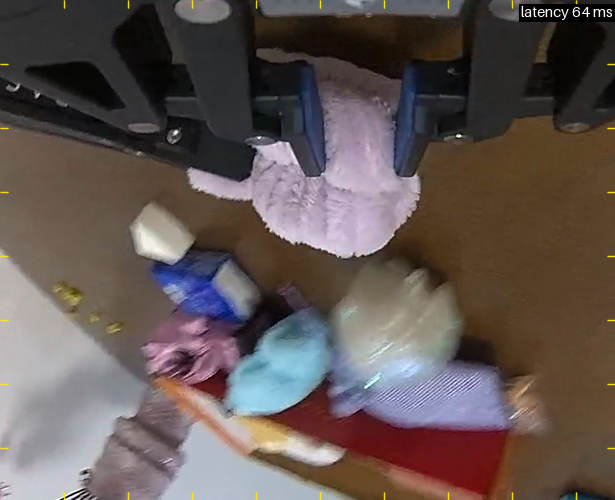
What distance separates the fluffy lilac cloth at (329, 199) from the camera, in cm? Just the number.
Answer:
16.4
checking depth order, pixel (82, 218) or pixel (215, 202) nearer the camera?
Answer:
pixel (215, 202)
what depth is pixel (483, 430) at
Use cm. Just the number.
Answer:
35.8
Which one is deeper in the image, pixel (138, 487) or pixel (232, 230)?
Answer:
pixel (138, 487)
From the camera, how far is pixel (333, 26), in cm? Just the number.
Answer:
18.9
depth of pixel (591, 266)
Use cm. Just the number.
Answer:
21.4
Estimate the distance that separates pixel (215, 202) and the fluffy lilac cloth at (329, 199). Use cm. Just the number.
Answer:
18.1
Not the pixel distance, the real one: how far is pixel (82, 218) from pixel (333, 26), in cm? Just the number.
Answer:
36.1
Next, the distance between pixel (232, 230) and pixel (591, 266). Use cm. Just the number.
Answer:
22.3
